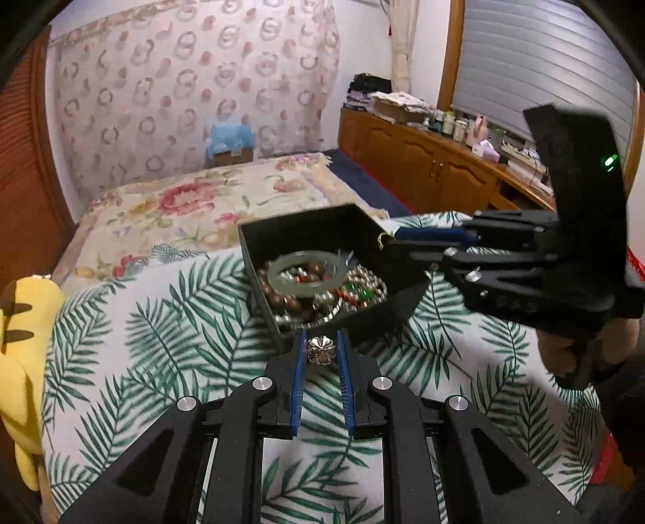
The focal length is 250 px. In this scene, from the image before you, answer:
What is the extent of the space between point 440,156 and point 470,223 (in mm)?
1395

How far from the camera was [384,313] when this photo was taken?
0.182 metres

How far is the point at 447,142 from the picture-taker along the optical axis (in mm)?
1214

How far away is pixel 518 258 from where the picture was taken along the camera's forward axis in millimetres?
95

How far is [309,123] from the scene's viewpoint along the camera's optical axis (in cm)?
181.9

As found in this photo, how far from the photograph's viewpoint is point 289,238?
0.817 feet

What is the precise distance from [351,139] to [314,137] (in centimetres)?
32.5

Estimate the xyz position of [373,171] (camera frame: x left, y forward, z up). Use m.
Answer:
(-0.398, 1.789, 0.804)

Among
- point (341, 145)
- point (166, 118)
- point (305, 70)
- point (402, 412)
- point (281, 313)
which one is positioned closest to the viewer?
point (402, 412)

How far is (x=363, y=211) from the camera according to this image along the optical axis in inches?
9.88

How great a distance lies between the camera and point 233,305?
0.222 metres

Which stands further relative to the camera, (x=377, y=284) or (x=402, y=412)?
(x=377, y=284)

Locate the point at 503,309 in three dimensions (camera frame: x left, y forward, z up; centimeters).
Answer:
(-8.6, 9.4, -1.6)

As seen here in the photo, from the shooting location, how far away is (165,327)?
0.634 ft

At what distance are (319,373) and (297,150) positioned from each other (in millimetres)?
2111

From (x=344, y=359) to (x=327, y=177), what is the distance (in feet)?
3.763

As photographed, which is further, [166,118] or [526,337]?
[166,118]

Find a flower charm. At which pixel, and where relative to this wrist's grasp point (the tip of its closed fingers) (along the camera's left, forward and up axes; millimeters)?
(322, 350), offset (0, -12, -2)
